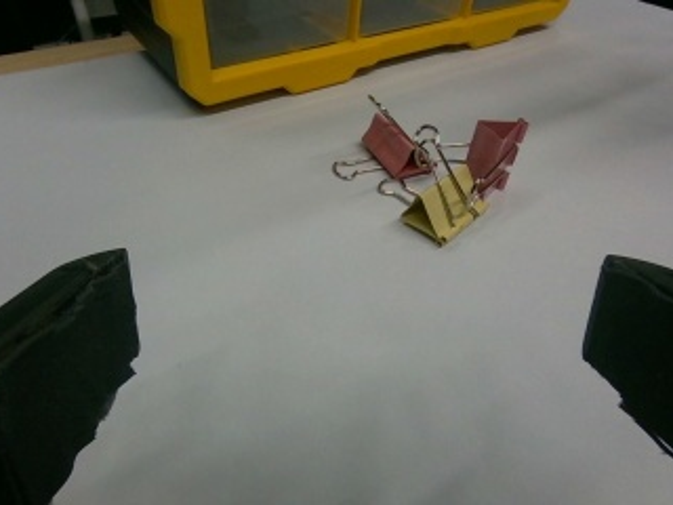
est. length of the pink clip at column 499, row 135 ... 3.8 cm
